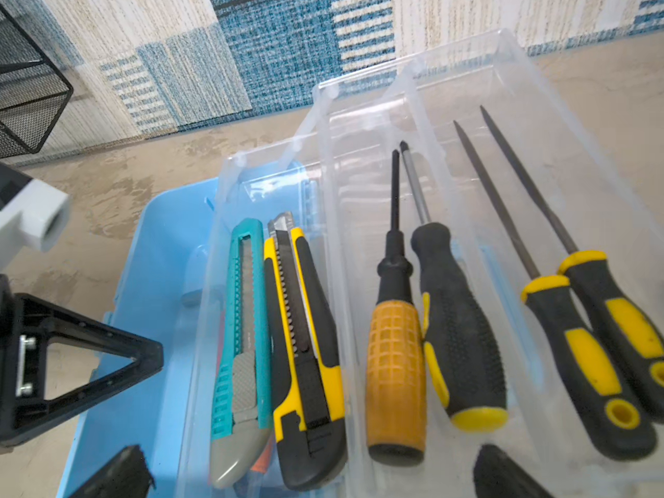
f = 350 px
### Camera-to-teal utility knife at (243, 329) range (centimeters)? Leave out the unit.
20.2

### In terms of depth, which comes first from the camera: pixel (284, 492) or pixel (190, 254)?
pixel (284, 492)

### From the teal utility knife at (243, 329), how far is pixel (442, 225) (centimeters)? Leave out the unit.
12.1

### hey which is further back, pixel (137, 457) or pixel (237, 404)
pixel (237, 404)

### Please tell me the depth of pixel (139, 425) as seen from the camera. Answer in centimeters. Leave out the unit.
24.8

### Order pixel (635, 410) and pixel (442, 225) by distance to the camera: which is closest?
pixel (635, 410)

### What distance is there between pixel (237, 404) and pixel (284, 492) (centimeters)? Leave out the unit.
4.4

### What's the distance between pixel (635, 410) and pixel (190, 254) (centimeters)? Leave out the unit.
35.5

